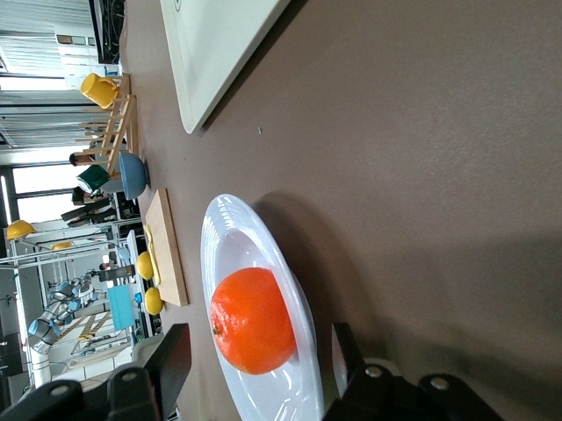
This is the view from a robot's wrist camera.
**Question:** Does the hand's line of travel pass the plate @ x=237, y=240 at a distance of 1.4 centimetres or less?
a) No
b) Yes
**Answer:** a

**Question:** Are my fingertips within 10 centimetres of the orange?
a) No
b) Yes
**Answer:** b

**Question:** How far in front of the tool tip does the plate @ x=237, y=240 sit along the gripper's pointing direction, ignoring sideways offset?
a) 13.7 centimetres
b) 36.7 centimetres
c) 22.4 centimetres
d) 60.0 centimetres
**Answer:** a

